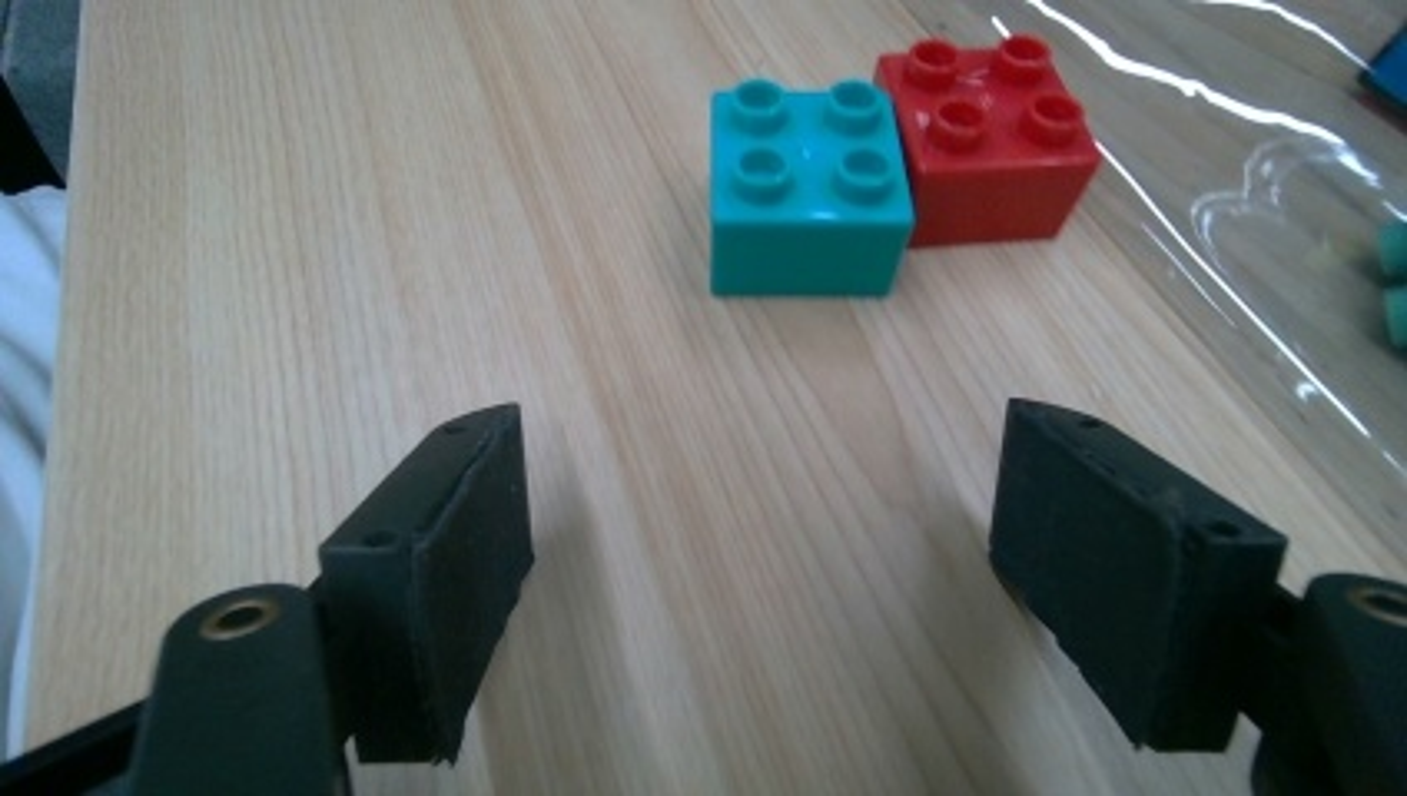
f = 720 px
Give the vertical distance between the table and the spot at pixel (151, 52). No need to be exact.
About 0 inches.
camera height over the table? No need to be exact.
About 4 inches.
